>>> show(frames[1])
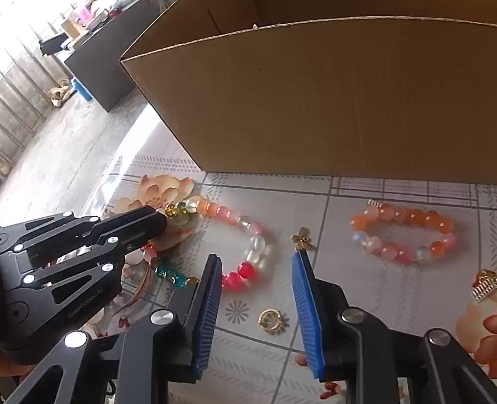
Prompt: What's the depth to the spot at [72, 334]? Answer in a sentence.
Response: The spot at [72, 334] is at a depth of 6.7 centimeters.

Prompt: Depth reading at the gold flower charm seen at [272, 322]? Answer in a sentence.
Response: The camera sees the gold flower charm seen at [272, 322] at a depth of 15.6 centimeters.

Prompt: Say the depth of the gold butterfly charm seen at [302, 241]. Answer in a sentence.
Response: The photo places the gold butterfly charm seen at [302, 241] at a depth of 17.5 centimeters.

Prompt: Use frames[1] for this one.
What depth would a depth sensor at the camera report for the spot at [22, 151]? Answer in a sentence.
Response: The spot at [22, 151] lies at roughly 181.2 centimeters from the camera.

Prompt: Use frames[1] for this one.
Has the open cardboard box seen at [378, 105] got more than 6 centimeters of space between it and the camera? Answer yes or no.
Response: yes

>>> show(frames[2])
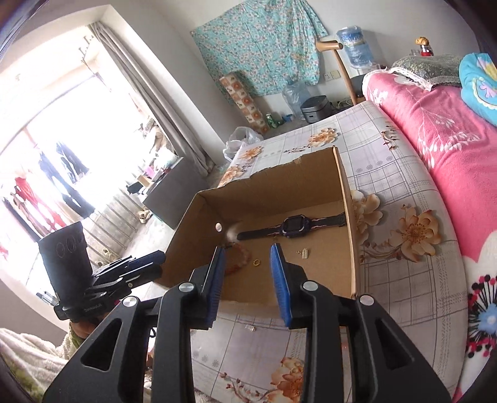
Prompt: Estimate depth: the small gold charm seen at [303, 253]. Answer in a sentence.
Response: The small gold charm seen at [303, 253] has a depth from the camera of 29.5 centimeters.

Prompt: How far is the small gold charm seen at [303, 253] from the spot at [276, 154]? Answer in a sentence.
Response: The segment joining the small gold charm seen at [303, 253] and the spot at [276, 154] has a length of 37.9 centimeters.

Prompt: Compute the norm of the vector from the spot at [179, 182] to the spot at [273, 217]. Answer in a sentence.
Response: Taking depth into account, the spot at [179, 182] and the spot at [273, 217] are 142.1 centimeters apart.

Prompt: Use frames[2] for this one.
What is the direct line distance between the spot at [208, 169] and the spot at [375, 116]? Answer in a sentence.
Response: The Euclidean distance from the spot at [208, 169] to the spot at [375, 116] measures 182.4 centimeters.

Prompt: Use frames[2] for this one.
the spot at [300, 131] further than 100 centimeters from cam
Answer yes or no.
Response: no

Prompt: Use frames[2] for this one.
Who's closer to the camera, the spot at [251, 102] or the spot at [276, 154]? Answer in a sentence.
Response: Between the spot at [251, 102] and the spot at [276, 154], the one closer to the camera is the spot at [276, 154].

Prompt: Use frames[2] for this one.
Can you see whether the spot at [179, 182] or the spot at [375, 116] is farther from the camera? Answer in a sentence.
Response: Checking the spot at [179, 182] against the spot at [375, 116], the farther from the camera turns out to be the spot at [179, 182].

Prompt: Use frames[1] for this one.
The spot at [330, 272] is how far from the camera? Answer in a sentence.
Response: From the lens, the spot at [330, 272] is about 15.9 centimeters away.

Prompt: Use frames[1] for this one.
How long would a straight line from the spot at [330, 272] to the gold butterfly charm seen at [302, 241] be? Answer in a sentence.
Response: The spot at [330, 272] and the gold butterfly charm seen at [302, 241] sit about 2.7 centimeters from each other.

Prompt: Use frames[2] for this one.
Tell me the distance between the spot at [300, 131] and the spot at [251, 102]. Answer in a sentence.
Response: The spot at [300, 131] and the spot at [251, 102] are 150.5 centimeters apart.

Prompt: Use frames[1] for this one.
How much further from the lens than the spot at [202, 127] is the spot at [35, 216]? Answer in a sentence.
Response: The distance from the camera to the spot at [35, 216] minus the distance to the spot at [202, 127] comes out to 102.7 centimeters.

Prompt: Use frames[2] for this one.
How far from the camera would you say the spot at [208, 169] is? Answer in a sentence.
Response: Seen from the camera, the spot at [208, 169] lies at a depth of 204.6 centimeters.

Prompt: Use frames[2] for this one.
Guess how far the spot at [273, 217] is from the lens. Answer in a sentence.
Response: The depth at the spot at [273, 217] is 39.6 centimeters.

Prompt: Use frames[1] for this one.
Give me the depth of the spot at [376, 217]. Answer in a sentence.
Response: The depth of the spot at [376, 217] is 15.9 centimeters.

